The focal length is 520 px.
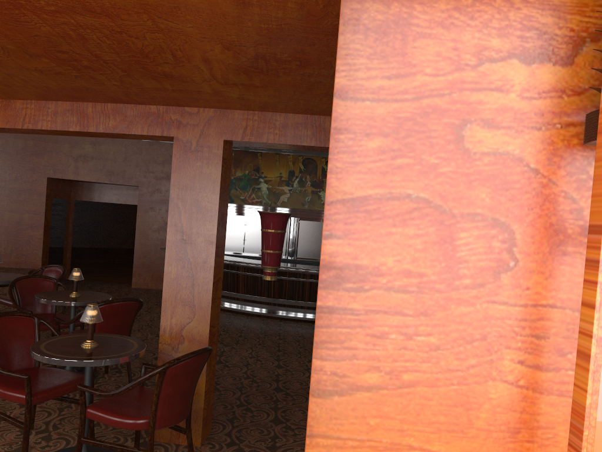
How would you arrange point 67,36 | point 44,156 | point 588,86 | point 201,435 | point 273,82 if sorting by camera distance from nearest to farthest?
point 588,86
point 67,36
point 273,82
point 201,435
point 44,156

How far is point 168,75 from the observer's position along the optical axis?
105 inches

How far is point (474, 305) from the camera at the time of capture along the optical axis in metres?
0.94

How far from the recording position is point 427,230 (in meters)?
0.93

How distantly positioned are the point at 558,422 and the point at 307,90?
7.08 ft

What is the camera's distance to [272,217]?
18.5 ft

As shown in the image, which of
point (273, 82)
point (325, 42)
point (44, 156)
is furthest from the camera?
point (44, 156)

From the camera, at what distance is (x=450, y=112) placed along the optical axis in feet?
3.04

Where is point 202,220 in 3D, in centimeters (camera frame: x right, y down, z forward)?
(-65, -9, 346)

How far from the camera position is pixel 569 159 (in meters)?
0.93

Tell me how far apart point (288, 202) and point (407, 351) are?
1205 cm

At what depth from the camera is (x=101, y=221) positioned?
2372 cm

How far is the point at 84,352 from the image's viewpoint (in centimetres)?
295

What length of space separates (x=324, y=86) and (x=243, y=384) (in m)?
3.16

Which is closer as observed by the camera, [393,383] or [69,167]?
[393,383]

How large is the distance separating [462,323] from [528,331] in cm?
12

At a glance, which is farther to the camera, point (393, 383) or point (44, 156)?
point (44, 156)

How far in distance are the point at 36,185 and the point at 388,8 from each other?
40.1 feet

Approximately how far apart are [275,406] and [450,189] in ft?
12.4

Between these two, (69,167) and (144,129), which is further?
(69,167)

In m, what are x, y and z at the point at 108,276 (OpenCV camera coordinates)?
(-5.35, 1.21, 14.48)

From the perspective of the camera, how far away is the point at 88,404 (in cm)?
311

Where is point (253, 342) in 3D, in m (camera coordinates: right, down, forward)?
(-0.75, 1.70, 8.13)
